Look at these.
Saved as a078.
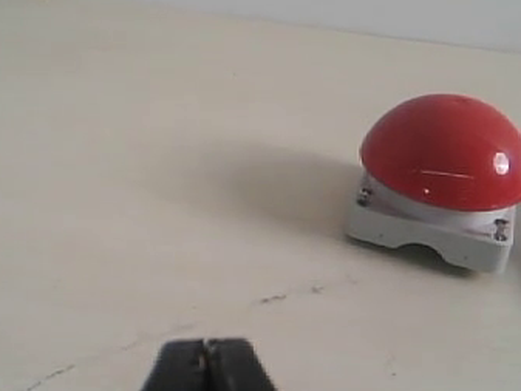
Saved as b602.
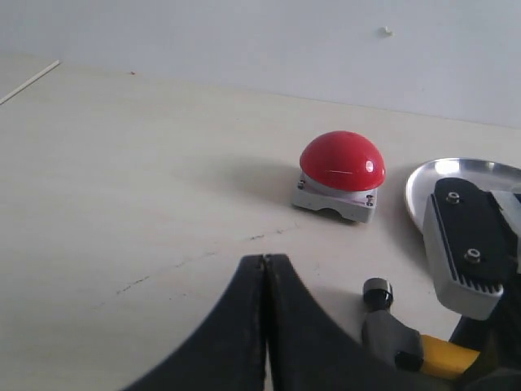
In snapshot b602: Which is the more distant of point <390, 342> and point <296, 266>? point <296, 266>
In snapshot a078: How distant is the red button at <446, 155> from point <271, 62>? 24.2 centimetres
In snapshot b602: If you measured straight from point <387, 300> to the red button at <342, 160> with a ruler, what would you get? 14.7 centimetres
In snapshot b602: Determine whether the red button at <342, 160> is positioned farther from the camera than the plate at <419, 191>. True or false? false
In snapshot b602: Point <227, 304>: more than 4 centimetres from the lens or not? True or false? true
